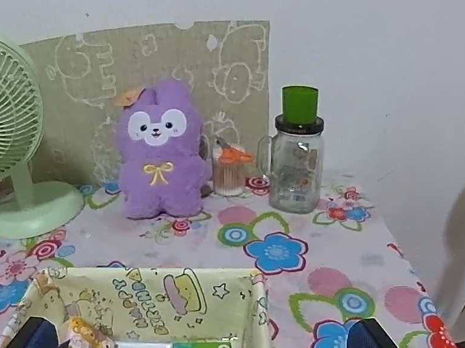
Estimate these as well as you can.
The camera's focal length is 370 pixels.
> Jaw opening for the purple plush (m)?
About 0.119 meters across.
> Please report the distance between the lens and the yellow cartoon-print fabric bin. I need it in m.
I'd estimate 0.310 meters.
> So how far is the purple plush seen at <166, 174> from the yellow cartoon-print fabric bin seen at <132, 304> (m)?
Close to 0.261 meters.
